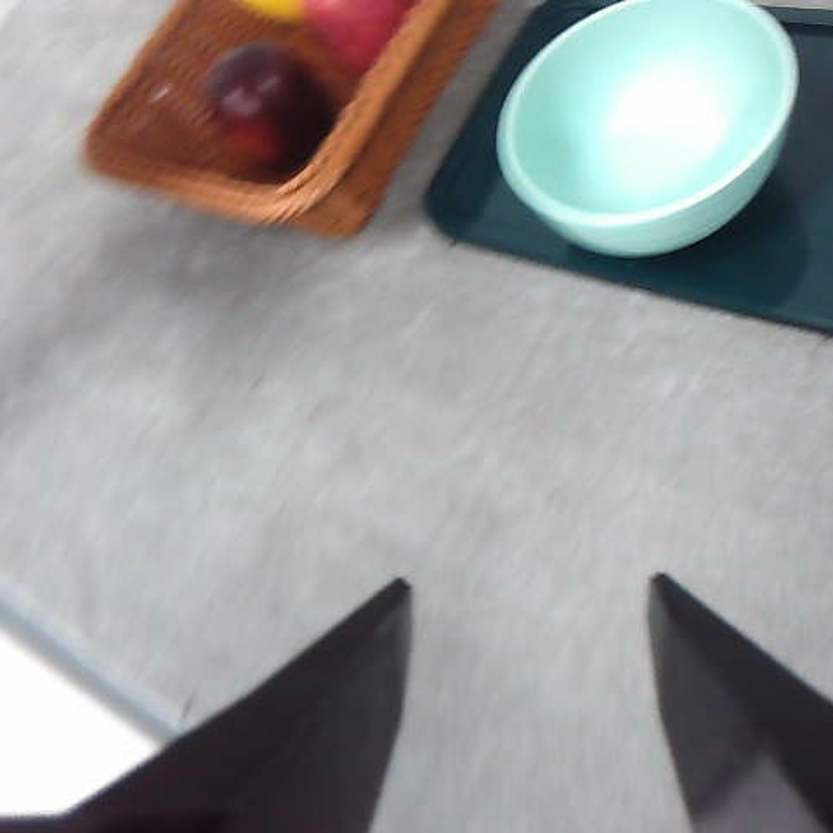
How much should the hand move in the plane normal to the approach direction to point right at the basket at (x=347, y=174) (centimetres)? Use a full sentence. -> It's 9 centimetres to the left and 4 centimetres up in the gripper's frame.
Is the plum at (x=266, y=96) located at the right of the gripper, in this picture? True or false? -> false
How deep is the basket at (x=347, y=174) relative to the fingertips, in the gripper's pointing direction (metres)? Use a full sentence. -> Only counting the approach direction, the basket at (x=347, y=174) is forward of the fingertip plane by 0.30 metres.
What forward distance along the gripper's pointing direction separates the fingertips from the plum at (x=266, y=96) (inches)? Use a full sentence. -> The remaining forward travel before the fingers are even with the plum at (x=266, y=96) is 14 inches.
